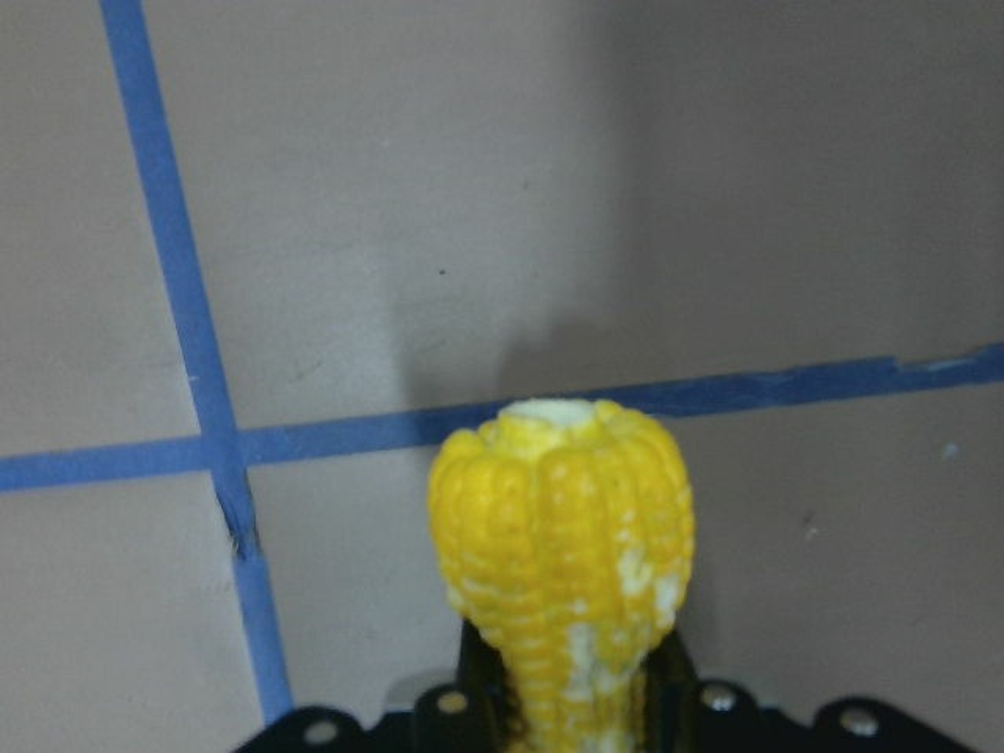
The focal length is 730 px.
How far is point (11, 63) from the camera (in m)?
0.174
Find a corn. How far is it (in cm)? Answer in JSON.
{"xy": [562, 513], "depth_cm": 12.9}
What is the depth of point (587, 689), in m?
0.134
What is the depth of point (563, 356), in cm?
18.6
